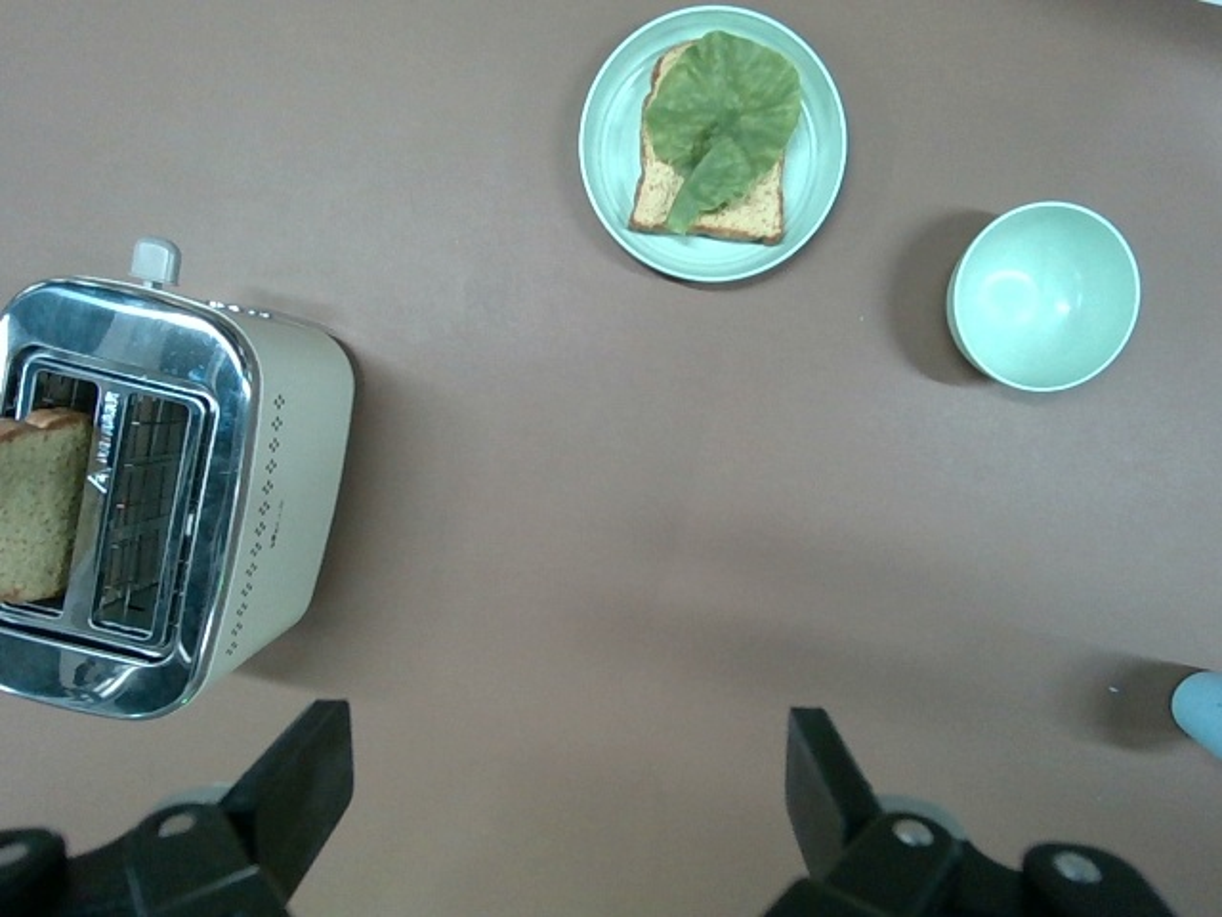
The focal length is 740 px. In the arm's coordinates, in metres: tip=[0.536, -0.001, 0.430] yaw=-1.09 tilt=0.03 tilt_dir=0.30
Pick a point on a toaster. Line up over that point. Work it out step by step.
Toaster: at (218, 402)
Where the gripper would land: (603, 510)
Error right in the image ≈ -0.211 m
Error up in the image ≈ 0.088 m
Image right, in the arm's axes = (cos(yaw), sin(yaw)) = (cos(-1.09), sin(-1.09)) = (0.462, -0.887)
Image up, in the arm's axes = (-sin(yaw), cos(yaw)) = (0.887, 0.462)
Move = error right × image right + error up × image up = -0.211 × (0.462, -0.887) + 0.088 × (0.887, 0.462) = (-0.019, 0.228) m
Goal = tip + move = (0.536, -0.001) + (-0.019, 0.228) = (0.517, 0.227) m
Distance to move = √((-0.019)² + 0.228²) = 0.229 m
Lined up before moving (within 0.02 m)? 0.229 ≥ 0.02, so no
